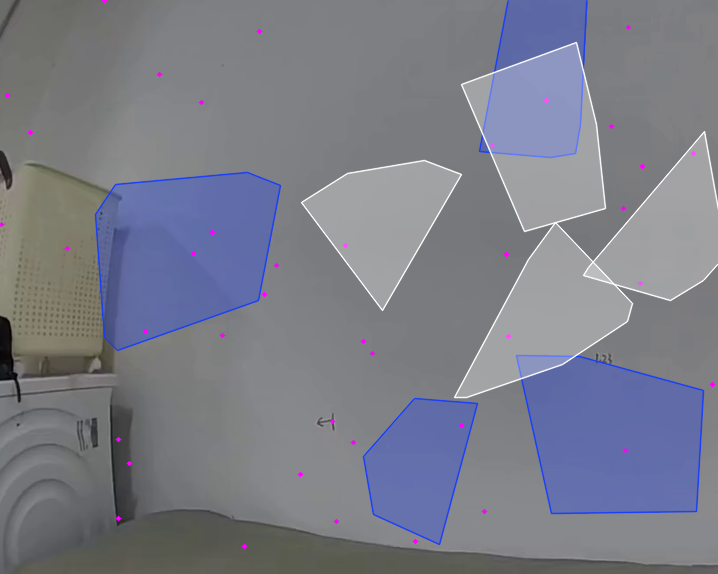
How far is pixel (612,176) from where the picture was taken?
1.077 metres.

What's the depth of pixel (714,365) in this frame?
0.920 metres.

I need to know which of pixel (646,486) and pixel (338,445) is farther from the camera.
Pixel (338,445).

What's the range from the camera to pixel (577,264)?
1.059 metres.

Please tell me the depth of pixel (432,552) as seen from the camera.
0.953 metres.

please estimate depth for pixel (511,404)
1.040 metres.

